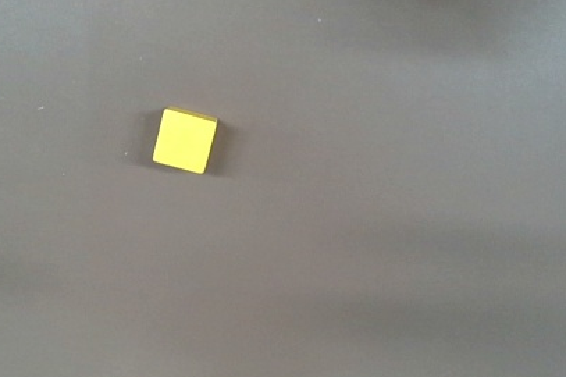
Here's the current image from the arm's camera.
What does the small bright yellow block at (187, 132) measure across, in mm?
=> Maybe 48 mm.
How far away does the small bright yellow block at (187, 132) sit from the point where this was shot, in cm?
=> 49 cm.
